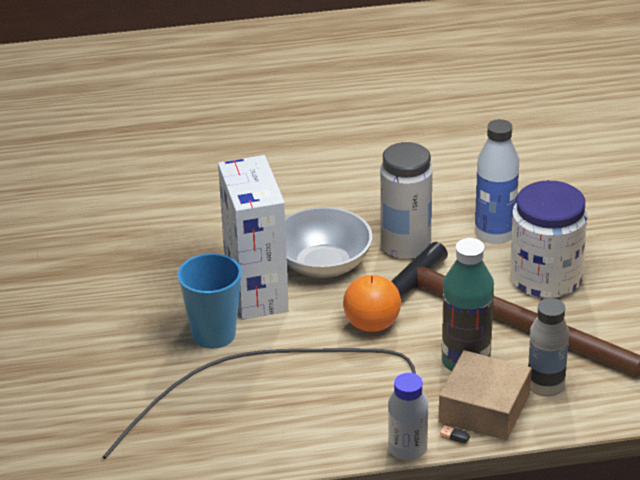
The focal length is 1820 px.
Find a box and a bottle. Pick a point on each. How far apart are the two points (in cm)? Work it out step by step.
Box: at (255, 234), depth ≈ 207.2 cm
Bottle: at (548, 348), depth ≈ 198.2 cm
Gap in the image plane ≈ 34.6 cm
Depth gap = 207.2 - 198.2 = 9.0 cm
Total distance = sqrt(gap in the image plane^2 + depth gap^2) = sqrt(34.6^2 + 9.0^2) = 35.8 cm
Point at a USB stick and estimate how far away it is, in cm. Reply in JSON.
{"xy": [455, 434], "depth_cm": 196.5}
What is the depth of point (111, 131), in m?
2.47
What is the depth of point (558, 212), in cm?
209.9
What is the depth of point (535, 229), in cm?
210.3
